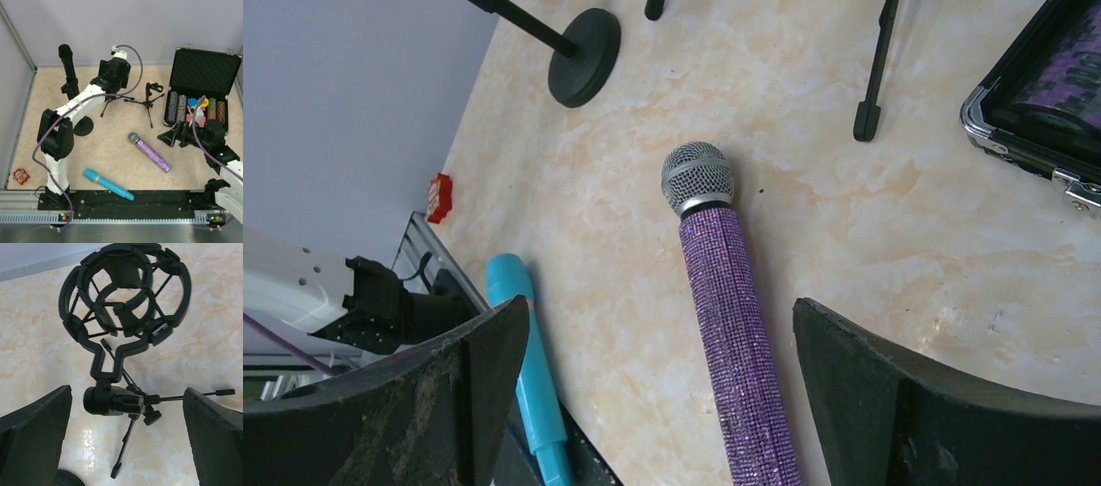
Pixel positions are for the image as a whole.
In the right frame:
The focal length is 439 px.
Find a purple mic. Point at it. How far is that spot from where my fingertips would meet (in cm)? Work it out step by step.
Where the fingertips would meet: pixel (660, 307), depth ≈ 14.9 cm
Purple mic: pixel (734, 324), depth ≈ 25.6 cm
Ahead = object depth - fingertip depth = 25.6 - 14.9 = 10.7 cm
Right of the fingertips ≈ 4.0 cm
Down from the fingertips ≈ 2.5 cm
Straight-line distance = √(ahead² + right² + down²) = √(10.7² + 4.0² + 2.5²) = 11.7 cm
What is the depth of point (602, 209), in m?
0.416
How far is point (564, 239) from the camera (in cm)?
44.7
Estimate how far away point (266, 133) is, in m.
0.602
